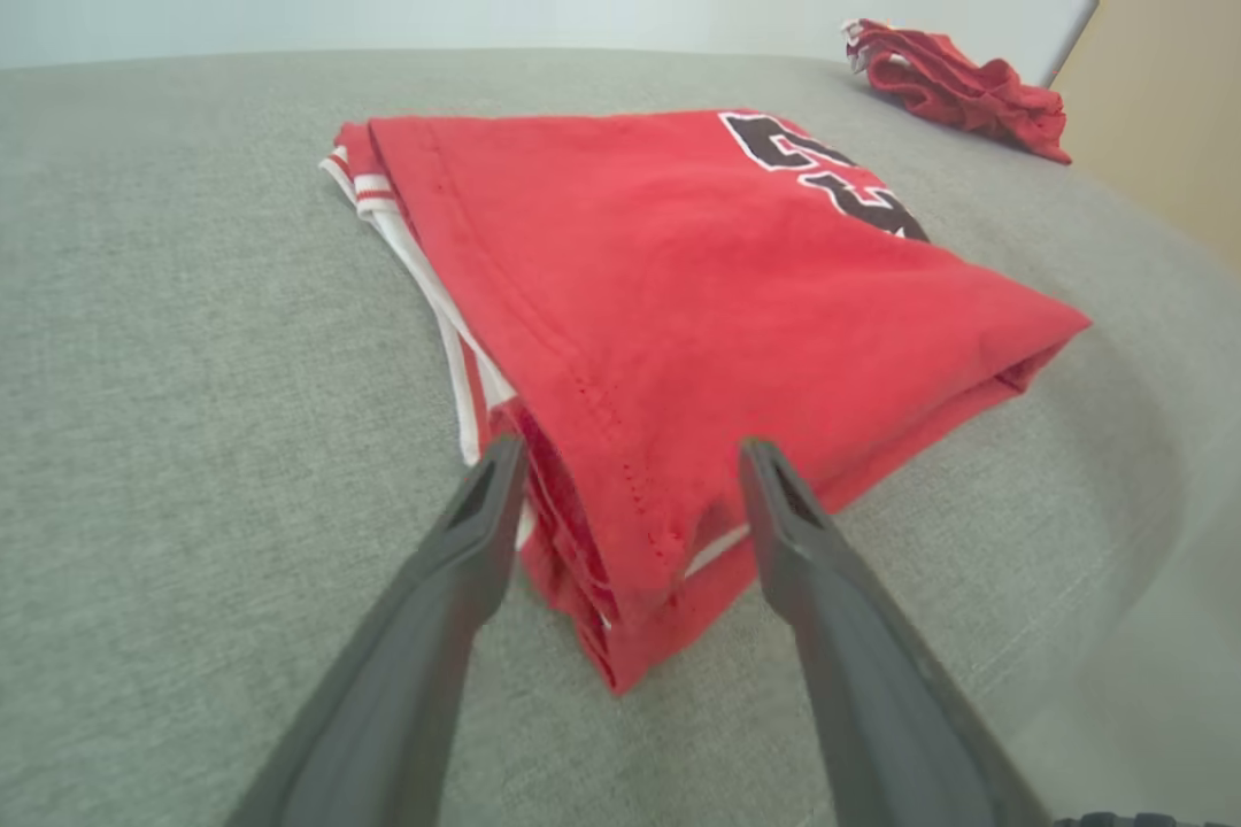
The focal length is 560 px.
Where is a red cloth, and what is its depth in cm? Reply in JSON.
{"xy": [965, 95], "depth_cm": 38.7}
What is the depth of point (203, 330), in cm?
15.4
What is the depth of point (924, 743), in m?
0.057
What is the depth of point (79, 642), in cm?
10.4
